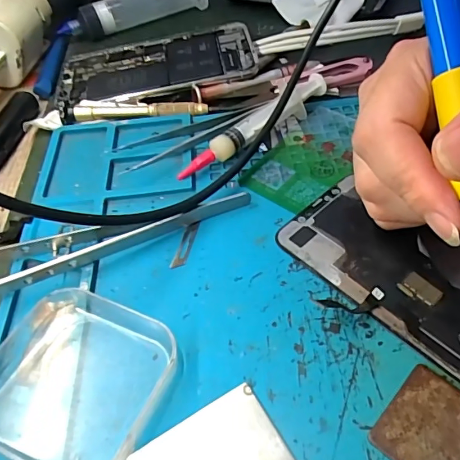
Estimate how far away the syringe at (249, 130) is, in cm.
26.3
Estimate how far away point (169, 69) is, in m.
0.31
